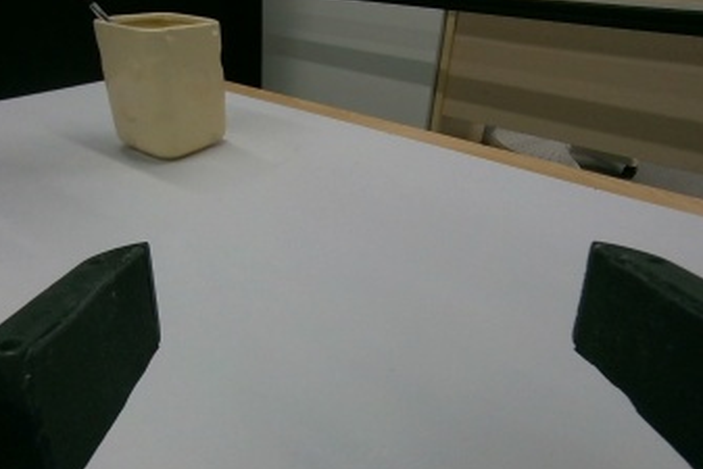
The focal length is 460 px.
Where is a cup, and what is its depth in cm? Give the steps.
Position in the image: (163, 82)
Endpoints: (109, 90), (221, 78)
Span in the image = √((221 - 109)² + (90 - 78)²) = 113 px
True span ≈ 9.4 cm
Distance from the camera = focal length · true span / span in the image = 460 · 9.4 / 113 = 38.3 cm
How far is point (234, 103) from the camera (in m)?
0.556
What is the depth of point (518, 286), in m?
0.264
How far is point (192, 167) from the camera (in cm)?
38.8
